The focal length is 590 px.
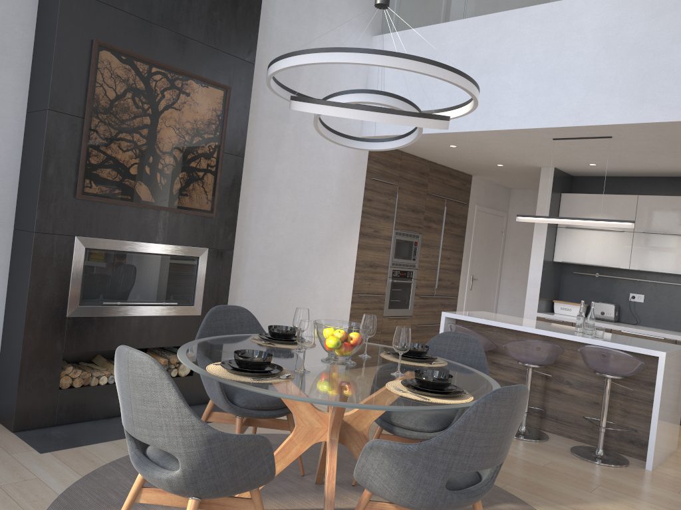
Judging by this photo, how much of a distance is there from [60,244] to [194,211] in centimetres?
97

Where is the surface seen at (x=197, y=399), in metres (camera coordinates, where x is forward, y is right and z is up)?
(4.51, -1.09, -1.11)

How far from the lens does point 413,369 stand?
2.86 m

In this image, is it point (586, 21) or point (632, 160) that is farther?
point (632, 160)

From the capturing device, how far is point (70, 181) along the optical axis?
3.63 m

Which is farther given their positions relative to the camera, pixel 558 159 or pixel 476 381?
pixel 558 159

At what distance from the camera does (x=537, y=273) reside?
21.9 feet

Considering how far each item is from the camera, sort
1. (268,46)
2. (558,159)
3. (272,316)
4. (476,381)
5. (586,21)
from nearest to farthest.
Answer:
(476,381)
(586,21)
(268,46)
(272,316)
(558,159)

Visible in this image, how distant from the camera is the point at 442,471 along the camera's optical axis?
82.1 inches

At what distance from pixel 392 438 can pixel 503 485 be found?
830mm

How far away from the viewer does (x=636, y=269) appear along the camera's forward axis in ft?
20.5

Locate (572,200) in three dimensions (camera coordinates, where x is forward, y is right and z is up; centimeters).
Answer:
(674, 265, 62)

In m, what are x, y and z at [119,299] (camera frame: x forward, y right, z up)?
(3.95, -1.48, -0.30)

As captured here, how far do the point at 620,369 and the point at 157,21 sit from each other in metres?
4.01

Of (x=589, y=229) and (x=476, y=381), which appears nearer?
(x=476, y=381)

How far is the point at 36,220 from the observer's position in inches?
138

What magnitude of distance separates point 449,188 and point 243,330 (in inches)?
181

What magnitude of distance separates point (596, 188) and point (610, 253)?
876 millimetres

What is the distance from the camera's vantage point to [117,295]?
12.9 ft

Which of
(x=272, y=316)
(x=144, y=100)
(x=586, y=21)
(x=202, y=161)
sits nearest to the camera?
(x=144, y=100)

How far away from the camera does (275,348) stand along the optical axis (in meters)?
2.98

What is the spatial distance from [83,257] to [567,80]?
12.7ft

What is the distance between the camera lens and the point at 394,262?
679 cm
